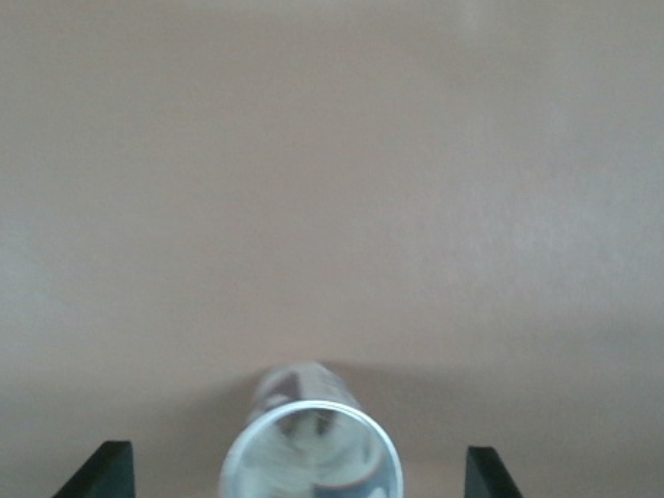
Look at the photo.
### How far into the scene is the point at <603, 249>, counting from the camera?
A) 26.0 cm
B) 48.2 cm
B) 48.2 cm

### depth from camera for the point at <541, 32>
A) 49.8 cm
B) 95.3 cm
A) 49.8 cm

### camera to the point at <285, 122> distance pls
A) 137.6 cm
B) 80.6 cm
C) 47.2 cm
C) 47.2 cm

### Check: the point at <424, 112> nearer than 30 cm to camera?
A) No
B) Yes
A) No

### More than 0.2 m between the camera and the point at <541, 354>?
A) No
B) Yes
B) Yes

